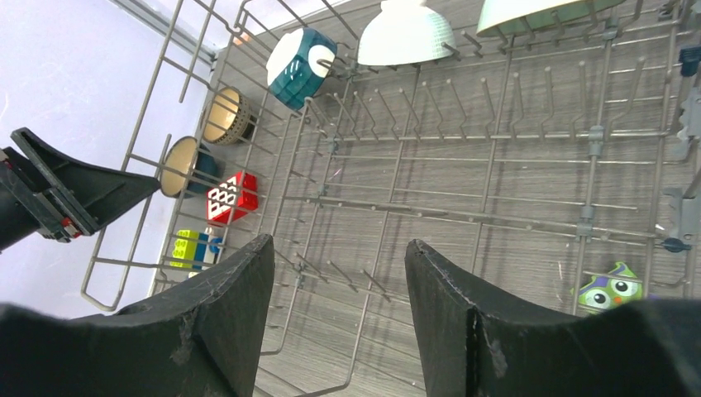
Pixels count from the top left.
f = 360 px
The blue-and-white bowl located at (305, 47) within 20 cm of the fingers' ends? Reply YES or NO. NO
